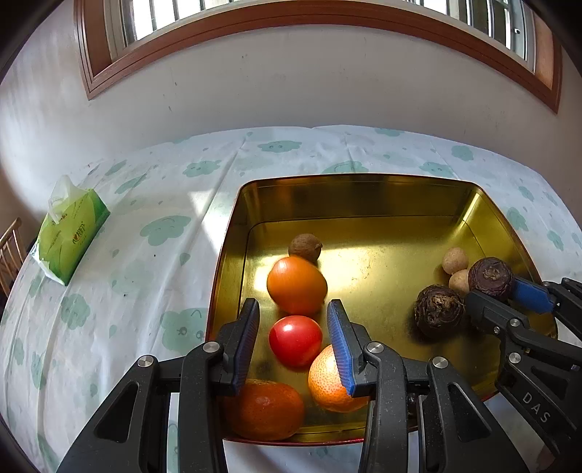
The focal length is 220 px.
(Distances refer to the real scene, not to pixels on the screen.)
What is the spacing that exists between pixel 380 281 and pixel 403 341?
5.1 cm

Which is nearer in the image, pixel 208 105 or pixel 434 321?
pixel 434 321

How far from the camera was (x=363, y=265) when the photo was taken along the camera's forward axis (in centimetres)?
17.7

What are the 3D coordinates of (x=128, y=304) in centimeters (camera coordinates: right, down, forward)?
(-15.3, 5.4, 16.2)

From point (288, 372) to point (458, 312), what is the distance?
12.0 cm

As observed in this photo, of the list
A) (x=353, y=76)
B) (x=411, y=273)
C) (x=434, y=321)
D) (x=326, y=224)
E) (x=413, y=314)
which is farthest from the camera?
(x=353, y=76)

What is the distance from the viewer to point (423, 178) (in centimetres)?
17.2

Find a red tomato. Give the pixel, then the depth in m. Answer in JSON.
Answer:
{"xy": [296, 340], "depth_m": 0.116}

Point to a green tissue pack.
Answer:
[68, 235]

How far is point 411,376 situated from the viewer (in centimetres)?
6.3

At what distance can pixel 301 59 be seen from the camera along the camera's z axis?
1.197 ft

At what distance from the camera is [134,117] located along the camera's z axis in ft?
1.537

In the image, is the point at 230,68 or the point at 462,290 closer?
the point at 462,290

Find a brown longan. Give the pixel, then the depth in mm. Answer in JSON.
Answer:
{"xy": [305, 247], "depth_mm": 165}

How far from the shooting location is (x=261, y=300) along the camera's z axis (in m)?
0.163

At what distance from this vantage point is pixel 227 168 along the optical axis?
0.294 metres

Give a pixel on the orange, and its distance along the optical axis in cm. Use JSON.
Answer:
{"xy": [296, 286], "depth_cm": 12.8}

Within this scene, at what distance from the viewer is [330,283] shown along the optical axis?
0.169m

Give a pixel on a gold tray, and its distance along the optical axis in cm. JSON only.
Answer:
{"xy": [357, 197], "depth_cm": 19.2}

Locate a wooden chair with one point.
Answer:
[11,251]

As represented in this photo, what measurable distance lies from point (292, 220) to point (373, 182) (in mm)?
83

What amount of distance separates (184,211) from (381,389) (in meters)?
0.254

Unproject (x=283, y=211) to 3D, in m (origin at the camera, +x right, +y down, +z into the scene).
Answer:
(-0.008, -0.032, 0.201)
